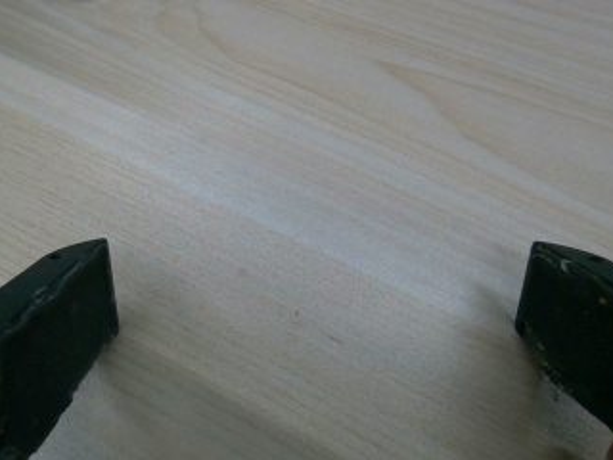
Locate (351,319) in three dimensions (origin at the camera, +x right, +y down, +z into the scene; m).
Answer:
(0.010, 0.021, 0.098)

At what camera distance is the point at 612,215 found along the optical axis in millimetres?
115

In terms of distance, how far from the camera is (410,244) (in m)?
0.11

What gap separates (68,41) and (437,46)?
12.3 centimetres

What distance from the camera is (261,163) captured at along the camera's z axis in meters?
0.12

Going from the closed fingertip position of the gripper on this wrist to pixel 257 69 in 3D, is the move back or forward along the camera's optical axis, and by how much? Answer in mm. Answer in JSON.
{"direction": "forward", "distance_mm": 19}

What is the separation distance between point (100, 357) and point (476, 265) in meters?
0.09

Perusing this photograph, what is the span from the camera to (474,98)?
5.14 inches

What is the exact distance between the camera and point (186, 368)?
0.09 metres

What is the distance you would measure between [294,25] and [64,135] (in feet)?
0.27

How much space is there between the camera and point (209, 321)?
9.6cm

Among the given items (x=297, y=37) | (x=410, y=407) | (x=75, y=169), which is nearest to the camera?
(x=410, y=407)

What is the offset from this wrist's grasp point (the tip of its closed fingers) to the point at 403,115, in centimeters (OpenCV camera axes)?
(2.7, -4.0, 1.3)

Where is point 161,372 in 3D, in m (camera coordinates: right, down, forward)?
(-0.032, 0.032, 0.090)

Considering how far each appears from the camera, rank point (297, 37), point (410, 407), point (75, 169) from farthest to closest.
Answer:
point (297, 37) > point (75, 169) > point (410, 407)

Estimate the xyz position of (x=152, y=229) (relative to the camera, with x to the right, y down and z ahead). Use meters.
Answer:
(-0.040, 0.000, 0.105)

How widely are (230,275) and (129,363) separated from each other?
0.099 feet

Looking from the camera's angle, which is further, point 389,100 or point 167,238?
point 389,100

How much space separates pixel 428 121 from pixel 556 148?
0.04m

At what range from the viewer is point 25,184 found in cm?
10.9

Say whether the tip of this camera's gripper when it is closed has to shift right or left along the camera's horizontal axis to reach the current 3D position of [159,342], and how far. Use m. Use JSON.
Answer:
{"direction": "left", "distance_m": 0.035}

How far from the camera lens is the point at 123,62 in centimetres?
13.0

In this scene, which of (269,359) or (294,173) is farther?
(294,173)

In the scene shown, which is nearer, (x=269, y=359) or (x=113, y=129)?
(x=269, y=359)

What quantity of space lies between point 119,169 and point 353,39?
8.6cm

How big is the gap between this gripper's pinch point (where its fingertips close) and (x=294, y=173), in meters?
0.02

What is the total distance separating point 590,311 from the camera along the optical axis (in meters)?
0.07
